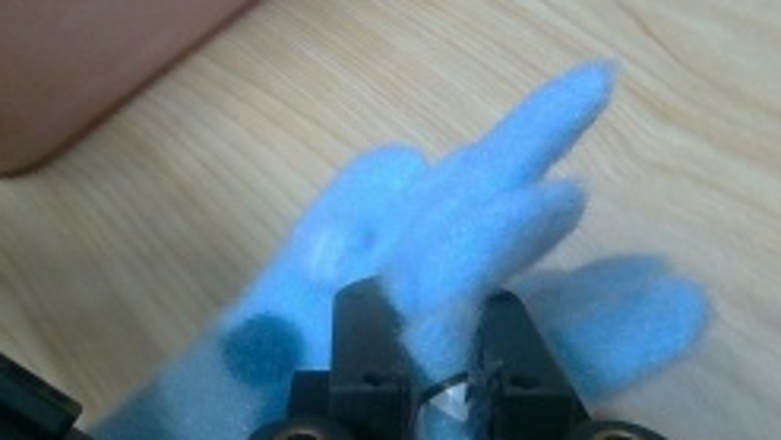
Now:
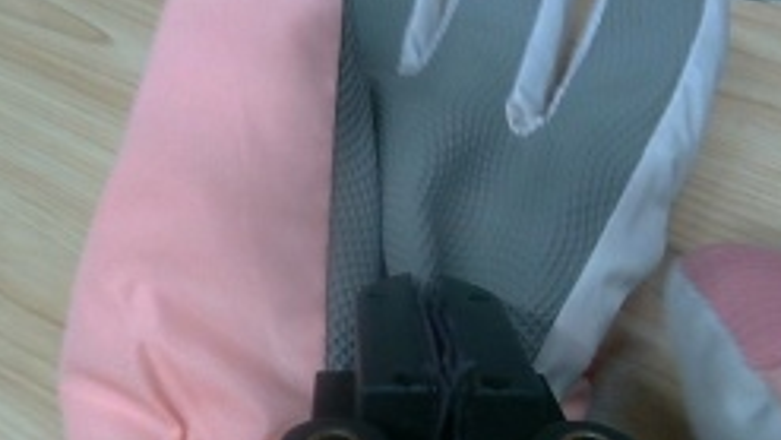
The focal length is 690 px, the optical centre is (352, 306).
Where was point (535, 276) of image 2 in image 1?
out of view
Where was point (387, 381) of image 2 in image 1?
on the gripper
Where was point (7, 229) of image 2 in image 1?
[733, 55]
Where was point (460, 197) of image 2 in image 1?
out of view
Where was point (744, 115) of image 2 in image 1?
out of view
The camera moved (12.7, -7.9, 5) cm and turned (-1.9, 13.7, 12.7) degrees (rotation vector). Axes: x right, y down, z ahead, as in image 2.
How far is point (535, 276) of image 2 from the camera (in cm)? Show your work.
Same point in image 1: out of view, so can't triangulate
Depth by eye ~ 11.0 cm
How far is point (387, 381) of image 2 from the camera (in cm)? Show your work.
Same point in image 1: it moves with the camera, so can't triangulate
Depth by eye ~ 7.8 cm
